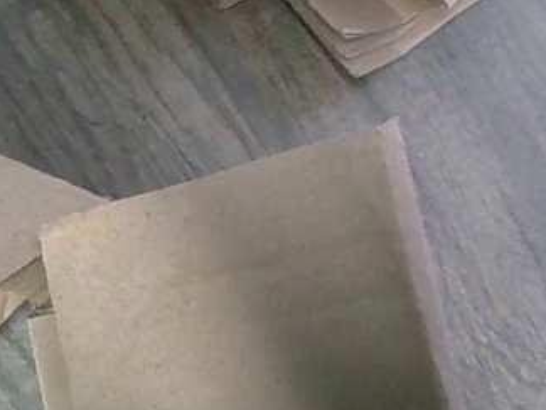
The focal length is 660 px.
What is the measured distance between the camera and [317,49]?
30.0cm

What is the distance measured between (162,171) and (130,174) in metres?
0.01

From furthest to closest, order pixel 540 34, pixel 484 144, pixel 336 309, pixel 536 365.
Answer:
pixel 540 34 > pixel 484 144 > pixel 536 365 > pixel 336 309

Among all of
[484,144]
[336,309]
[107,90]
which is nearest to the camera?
[336,309]

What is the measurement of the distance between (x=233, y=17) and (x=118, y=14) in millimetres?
48

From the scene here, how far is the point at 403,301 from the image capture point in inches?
3.43

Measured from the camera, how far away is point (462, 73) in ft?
1.10

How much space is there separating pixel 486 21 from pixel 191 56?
175 millimetres

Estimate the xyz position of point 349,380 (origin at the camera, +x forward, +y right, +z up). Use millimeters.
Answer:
(88, 10, -24)

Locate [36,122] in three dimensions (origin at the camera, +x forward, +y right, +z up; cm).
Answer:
(24.0, -8.2, 2.8)

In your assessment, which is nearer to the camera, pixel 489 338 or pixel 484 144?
pixel 489 338

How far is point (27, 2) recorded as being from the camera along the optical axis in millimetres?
251

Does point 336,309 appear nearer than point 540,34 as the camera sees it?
Yes

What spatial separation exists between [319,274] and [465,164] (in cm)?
24.7

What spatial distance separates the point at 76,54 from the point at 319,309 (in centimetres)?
19.3

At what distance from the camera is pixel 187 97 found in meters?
0.27

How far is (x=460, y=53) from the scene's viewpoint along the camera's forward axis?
1.115 ft

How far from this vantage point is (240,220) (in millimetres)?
97

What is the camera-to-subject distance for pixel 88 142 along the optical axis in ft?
0.80

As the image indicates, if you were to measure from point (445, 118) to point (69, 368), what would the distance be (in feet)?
0.84

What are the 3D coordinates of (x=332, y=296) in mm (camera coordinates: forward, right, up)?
(90, 8, -13)

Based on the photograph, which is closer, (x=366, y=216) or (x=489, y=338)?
(x=366, y=216)

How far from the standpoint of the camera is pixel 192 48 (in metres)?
0.27
